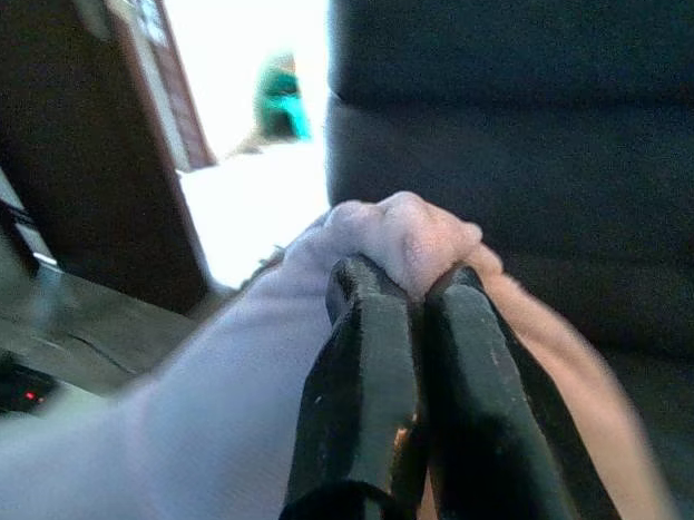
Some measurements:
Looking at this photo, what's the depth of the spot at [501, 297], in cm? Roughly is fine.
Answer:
11 cm
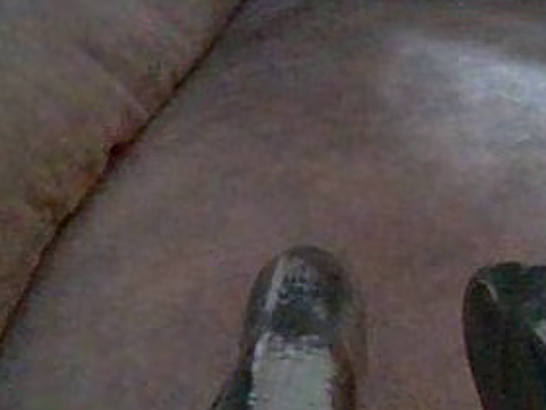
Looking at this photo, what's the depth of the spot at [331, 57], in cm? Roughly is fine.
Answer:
48 cm
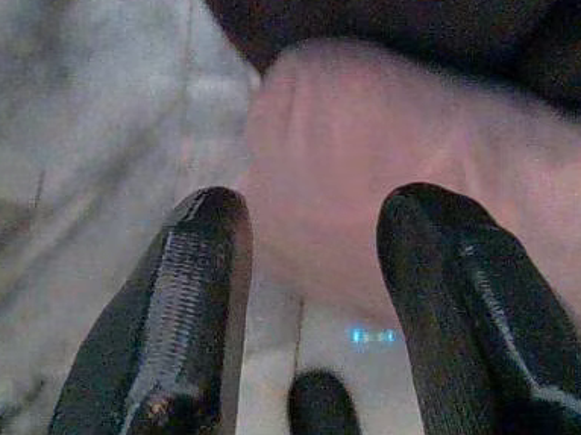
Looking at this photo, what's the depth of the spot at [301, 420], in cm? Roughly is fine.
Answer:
64 cm
